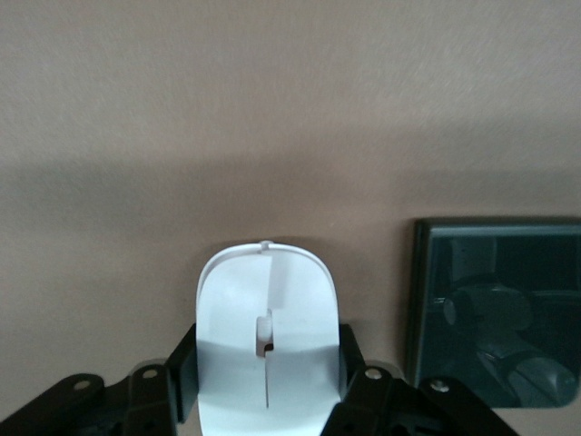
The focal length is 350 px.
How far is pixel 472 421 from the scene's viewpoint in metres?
0.092

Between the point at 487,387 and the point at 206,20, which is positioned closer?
the point at 206,20

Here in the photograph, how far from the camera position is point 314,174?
141 mm

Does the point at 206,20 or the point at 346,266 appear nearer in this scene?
the point at 206,20

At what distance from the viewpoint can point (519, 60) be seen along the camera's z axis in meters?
0.130

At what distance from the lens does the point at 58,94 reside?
13.4 cm

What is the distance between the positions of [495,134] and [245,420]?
0.493 feet

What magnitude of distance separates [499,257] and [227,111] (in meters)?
0.119

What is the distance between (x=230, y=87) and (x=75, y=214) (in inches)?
3.28

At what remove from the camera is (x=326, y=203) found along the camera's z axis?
14.4 centimetres

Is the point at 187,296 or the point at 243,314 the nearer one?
the point at 243,314

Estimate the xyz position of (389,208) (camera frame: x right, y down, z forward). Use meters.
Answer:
(0.040, -0.006, 0.144)

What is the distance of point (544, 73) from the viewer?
13.1 cm

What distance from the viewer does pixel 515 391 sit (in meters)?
0.151

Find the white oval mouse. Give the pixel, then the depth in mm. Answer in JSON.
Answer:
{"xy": [268, 341], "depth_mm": 136}

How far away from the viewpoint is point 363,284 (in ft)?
0.500

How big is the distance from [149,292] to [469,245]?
134 millimetres

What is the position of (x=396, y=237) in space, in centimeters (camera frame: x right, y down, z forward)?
(4.3, 0.7, 14.7)
